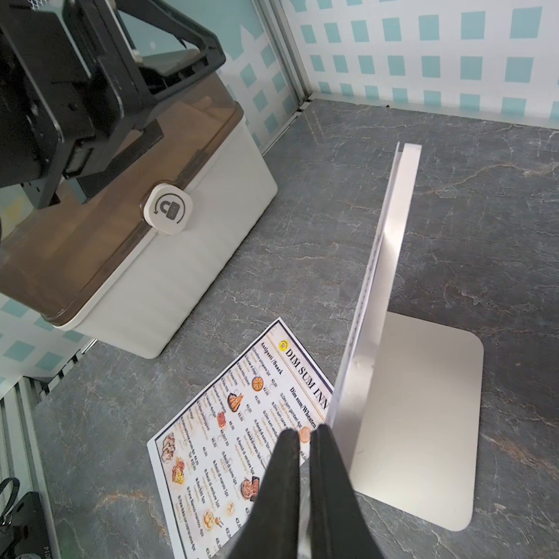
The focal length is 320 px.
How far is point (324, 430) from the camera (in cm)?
9.1
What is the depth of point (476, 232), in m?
0.354
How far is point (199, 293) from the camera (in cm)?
45.3
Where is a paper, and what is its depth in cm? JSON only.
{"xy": [210, 451], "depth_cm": 34.2}
